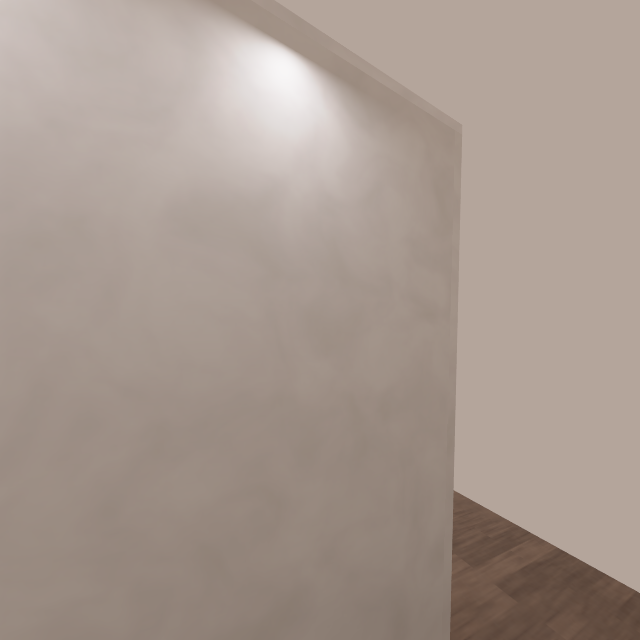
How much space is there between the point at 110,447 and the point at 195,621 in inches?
23.83

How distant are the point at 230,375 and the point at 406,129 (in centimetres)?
141.1

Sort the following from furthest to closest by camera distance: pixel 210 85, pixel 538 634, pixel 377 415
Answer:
pixel 538 634
pixel 377 415
pixel 210 85

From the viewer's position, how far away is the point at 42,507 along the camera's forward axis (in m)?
0.70

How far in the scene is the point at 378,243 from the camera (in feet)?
4.12

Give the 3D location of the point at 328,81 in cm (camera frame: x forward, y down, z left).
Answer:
(116.8, -100.0, -3.6)

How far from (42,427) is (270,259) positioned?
2.566 ft

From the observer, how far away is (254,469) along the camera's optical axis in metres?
0.95

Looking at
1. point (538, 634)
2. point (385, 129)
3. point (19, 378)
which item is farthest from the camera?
point (538, 634)

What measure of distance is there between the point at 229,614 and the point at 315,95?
1896mm

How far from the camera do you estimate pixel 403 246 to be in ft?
4.36

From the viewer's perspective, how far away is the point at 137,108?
2.744 ft

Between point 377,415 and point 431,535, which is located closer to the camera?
point 377,415

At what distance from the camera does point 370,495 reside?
46.21 inches

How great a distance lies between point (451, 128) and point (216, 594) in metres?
2.29

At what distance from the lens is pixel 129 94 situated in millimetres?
828

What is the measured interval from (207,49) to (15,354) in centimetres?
109.6

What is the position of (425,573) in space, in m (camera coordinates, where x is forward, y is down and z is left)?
(1.301, 1.185, -0.493)

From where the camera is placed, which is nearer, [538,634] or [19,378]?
[19,378]

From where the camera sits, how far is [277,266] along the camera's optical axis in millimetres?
1024

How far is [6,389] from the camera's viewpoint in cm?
67.9

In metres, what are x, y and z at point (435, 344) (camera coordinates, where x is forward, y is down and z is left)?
(1.403, 0.123, -0.582)
